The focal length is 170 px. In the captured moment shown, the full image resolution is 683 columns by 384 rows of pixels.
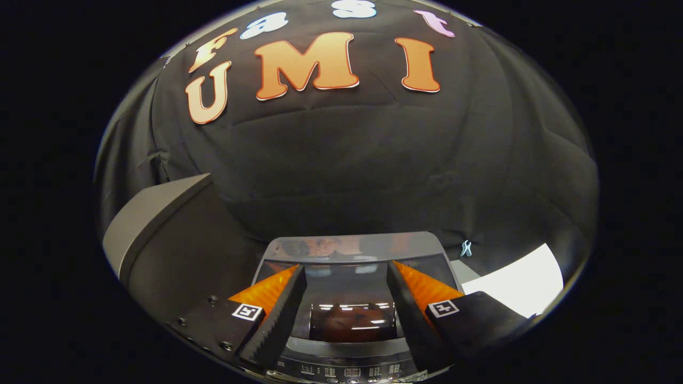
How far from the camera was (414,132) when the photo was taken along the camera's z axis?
561 millimetres

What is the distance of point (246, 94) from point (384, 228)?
2.943ft

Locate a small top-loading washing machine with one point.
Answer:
[352,320]

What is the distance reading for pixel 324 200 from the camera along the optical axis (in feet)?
2.286

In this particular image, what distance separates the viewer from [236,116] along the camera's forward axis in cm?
49.4

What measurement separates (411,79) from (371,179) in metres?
0.484

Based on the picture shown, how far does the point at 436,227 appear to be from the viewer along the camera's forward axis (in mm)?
818

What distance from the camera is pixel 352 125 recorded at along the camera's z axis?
0.545 meters

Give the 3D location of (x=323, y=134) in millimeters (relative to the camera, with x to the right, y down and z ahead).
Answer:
(-79, -238, 560)

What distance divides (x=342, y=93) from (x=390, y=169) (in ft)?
1.201

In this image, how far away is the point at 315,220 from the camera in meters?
0.748

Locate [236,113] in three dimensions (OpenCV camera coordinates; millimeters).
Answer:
(-428, -362, 488)

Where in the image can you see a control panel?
[347, 370]

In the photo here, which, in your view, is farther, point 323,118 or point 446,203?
point 446,203

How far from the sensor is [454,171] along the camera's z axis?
2.121 feet

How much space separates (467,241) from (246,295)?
1256 millimetres

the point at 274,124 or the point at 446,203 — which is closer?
the point at 274,124

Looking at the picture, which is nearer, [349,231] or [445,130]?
[445,130]

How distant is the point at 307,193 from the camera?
0.679 m

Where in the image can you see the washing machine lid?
[352, 250]

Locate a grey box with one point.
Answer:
[160,234]
